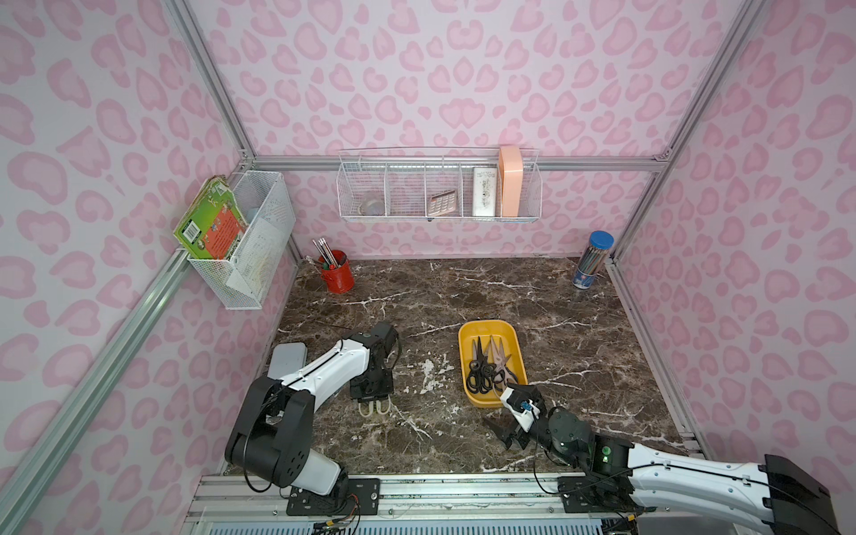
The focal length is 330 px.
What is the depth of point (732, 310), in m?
0.798
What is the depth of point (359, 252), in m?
1.270
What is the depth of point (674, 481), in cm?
53.1
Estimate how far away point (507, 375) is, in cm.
91.5
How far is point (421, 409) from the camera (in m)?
0.880
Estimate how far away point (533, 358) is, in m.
0.974
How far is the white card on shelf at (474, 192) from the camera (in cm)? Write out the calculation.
Edge pixels: (473, 216), (474, 167)
Actual size ≈ 13.6 cm
Apparent size = √((474 - 473)² + (216 - 167)²) = 49 px
Depth = focal length × actual size / apparent size = 330 × 13.6 / 49 = 91.6 cm
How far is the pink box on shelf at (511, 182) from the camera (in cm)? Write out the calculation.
Edge pixels: (511, 146), (511, 217)
Actual size ≈ 18.3 cm
Apparent size = 217 - 146 = 71 px
Depth = focal length × actual size / apparent size = 330 × 18.3 / 71 = 85.1 cm
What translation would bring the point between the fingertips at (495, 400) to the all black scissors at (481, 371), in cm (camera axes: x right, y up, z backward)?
-1.6, 3.3, -13.9
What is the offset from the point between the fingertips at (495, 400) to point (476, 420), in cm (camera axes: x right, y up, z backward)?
-3.6, -8.0, -8.6
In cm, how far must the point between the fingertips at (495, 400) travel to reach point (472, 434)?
13.3
